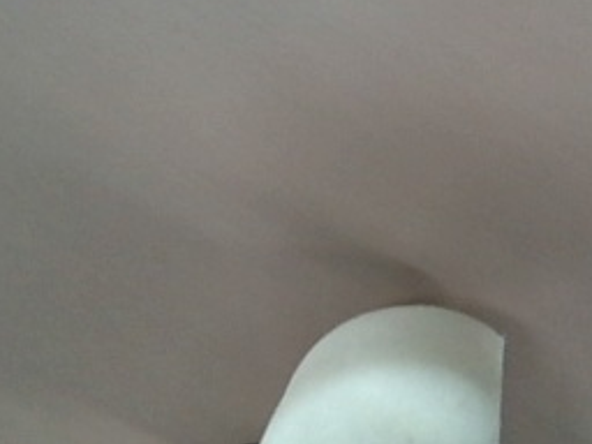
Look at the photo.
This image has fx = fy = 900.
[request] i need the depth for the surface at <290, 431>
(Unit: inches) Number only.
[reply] 5.7
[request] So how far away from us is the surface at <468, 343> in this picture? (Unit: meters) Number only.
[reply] 0.157
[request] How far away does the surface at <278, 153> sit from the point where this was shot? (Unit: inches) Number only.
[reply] 6.8
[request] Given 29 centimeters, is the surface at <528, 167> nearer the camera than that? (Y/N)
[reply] Y
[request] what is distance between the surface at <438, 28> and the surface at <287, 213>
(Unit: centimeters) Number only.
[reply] 4.5
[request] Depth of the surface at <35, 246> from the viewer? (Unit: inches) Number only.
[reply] 7.3
